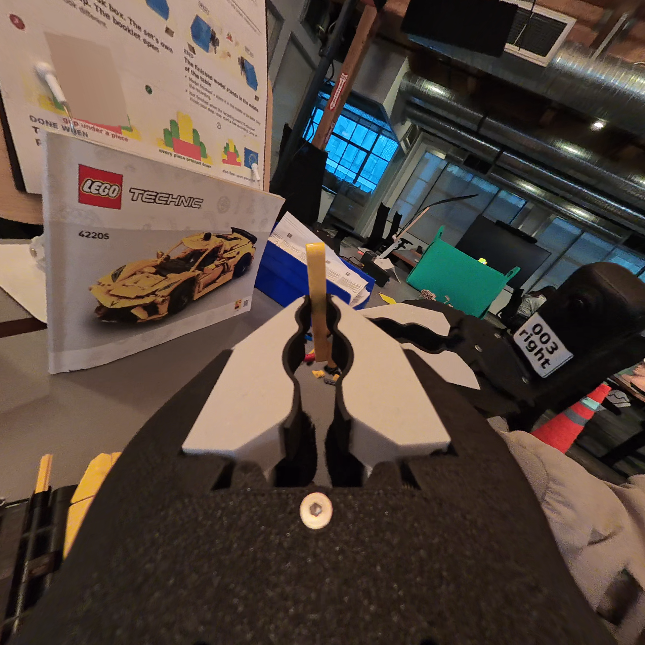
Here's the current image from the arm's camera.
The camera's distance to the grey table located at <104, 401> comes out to 23.8 cm.
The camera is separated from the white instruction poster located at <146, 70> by 24.5 cm.
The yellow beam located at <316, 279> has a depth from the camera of 12.8 cm.
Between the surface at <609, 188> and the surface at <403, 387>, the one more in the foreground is the surface at <403, 387>.
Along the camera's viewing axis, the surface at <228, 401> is 7.6 cm out.
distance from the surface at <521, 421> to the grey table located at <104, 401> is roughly 132.0 cm
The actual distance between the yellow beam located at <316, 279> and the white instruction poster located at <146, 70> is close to 28.5 cm.
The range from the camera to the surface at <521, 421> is 106.7 cm.
